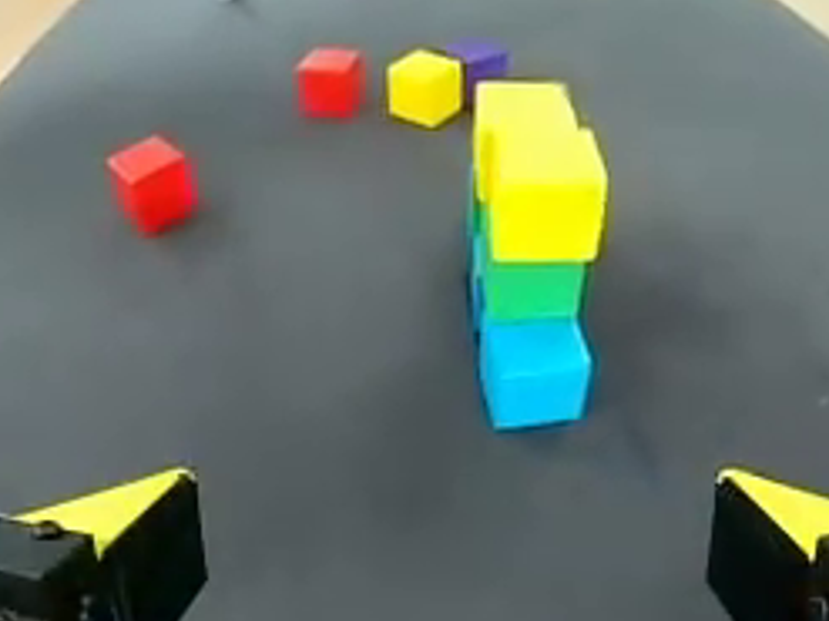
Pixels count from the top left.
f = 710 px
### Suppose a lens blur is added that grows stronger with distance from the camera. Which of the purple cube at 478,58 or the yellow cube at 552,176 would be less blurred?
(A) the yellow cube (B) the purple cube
(A) the yellow cube

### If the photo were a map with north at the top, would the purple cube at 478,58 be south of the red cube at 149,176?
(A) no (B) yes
(A) no

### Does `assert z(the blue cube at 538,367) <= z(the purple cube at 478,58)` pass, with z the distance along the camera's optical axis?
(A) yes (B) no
(A) yes

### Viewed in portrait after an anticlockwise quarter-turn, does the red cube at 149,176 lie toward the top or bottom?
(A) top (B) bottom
(B) bottom

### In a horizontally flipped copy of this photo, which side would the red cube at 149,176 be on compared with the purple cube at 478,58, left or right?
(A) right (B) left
(A) right

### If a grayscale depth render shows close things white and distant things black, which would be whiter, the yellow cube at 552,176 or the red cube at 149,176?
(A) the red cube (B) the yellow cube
(B) the yellow cube

